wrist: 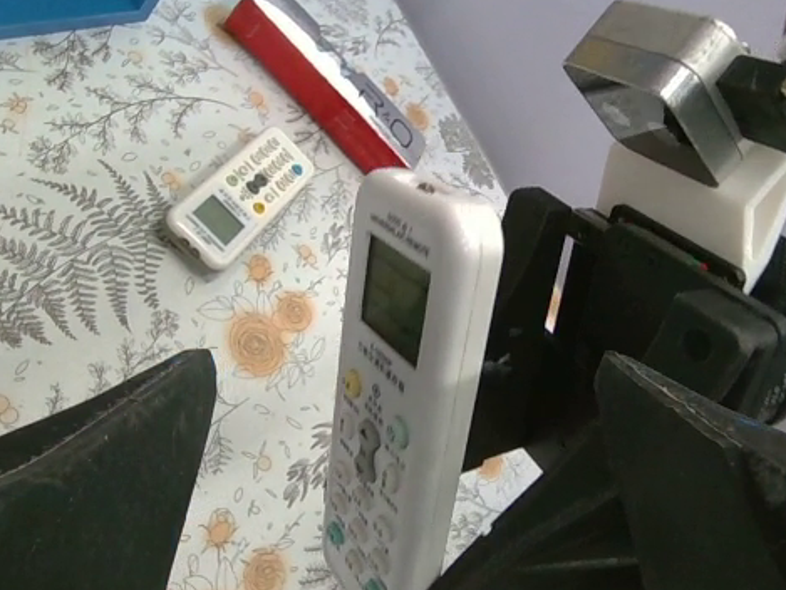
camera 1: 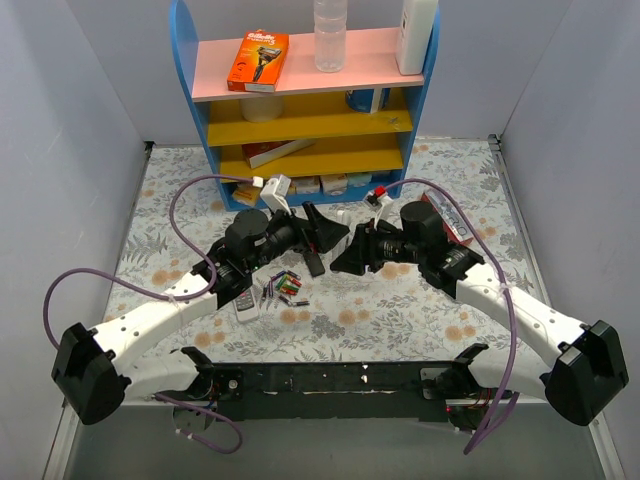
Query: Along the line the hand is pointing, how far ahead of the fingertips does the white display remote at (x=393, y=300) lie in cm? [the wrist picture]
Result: The approach-axis offset between the TCP and the white display remote at (x=393, y=300) is 1.5 centimetres.
